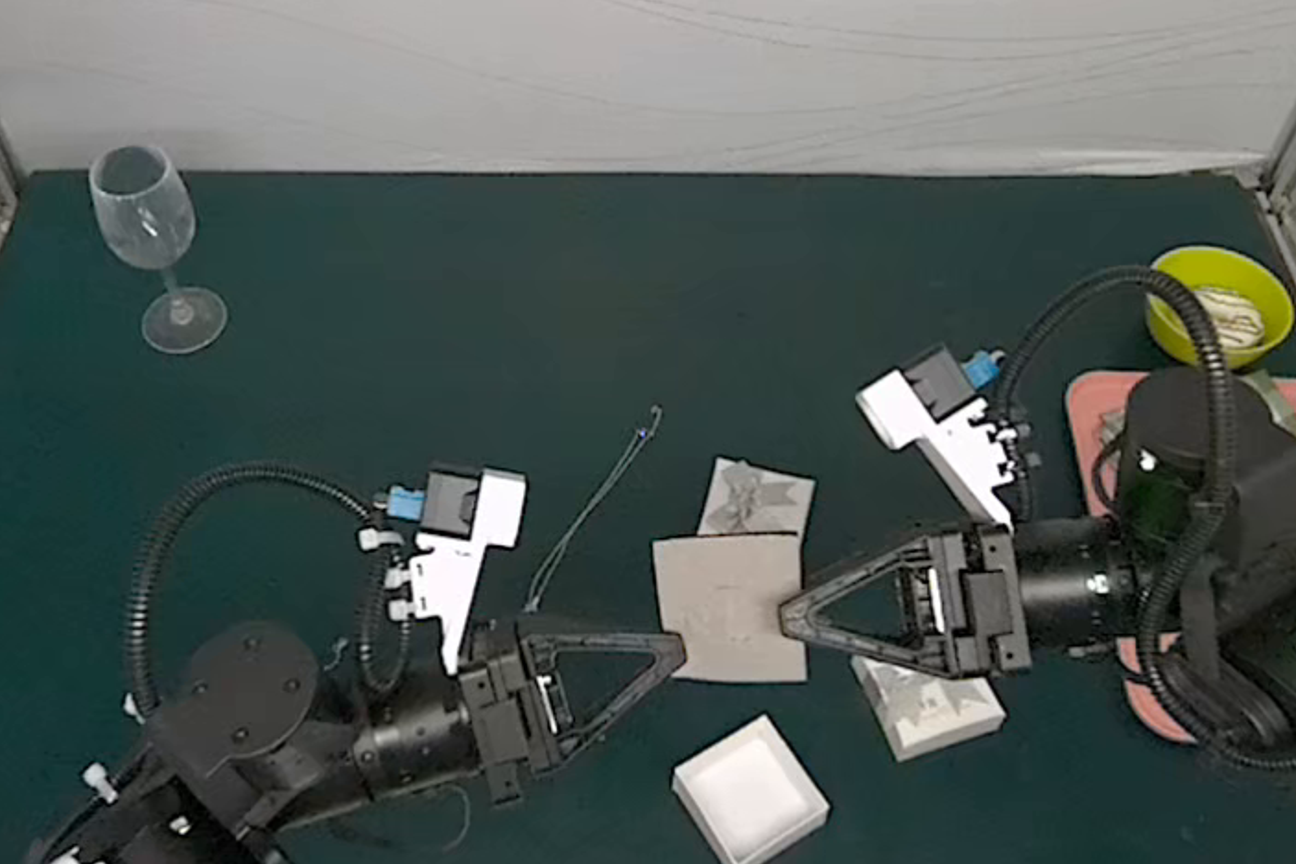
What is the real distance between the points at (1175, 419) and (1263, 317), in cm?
61.3
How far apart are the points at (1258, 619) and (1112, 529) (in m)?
0.070
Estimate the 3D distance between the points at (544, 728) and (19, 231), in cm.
81.5
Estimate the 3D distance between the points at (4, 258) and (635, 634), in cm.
80.7
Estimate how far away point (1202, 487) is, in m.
0.532
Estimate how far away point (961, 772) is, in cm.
89.6
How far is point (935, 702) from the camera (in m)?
0.900
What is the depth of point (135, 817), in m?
0.589
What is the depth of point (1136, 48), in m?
1.158
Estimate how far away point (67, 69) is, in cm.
116.3
